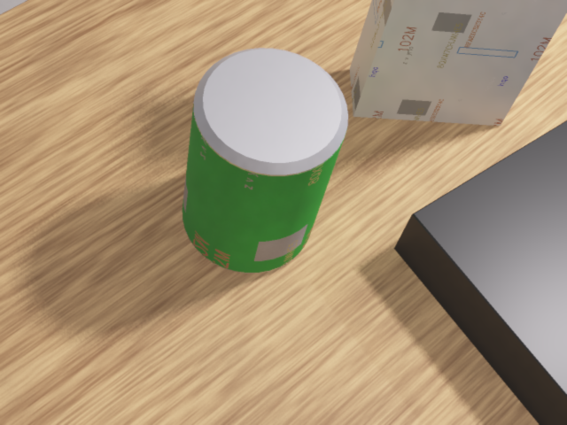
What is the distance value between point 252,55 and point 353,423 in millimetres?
195

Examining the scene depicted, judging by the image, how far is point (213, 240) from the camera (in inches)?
19.87

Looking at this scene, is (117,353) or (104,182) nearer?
(117,353)

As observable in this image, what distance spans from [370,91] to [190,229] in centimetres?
14.0

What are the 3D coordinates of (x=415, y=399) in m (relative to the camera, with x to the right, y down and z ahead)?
(0.069, 0.099, 0.506)

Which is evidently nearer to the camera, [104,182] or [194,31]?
[104,182]

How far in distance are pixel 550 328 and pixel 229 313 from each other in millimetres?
168

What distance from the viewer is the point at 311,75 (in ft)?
1.522

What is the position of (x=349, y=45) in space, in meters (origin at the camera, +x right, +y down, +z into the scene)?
(0.043, -0.108, 0.622)

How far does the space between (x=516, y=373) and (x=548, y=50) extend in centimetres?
24.6

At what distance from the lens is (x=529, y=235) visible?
0.519 meters

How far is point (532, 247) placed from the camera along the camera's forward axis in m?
0.515

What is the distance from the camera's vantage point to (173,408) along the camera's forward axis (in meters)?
0.485

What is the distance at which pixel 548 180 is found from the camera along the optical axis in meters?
0.539

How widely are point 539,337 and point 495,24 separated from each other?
170 millimetres

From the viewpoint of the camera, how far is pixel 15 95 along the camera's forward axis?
0.565 m

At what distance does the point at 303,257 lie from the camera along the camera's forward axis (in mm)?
539

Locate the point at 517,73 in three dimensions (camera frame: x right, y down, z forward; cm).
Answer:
(13.6, -8.1, 55.9)

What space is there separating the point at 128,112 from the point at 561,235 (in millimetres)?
258

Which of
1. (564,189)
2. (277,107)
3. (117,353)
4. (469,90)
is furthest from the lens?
(469,90)

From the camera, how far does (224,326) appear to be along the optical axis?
512 mm

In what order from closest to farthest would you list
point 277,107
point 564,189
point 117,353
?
point 277,107, point 117,353, point 564,189

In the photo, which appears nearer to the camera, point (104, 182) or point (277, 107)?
point (277, 107)
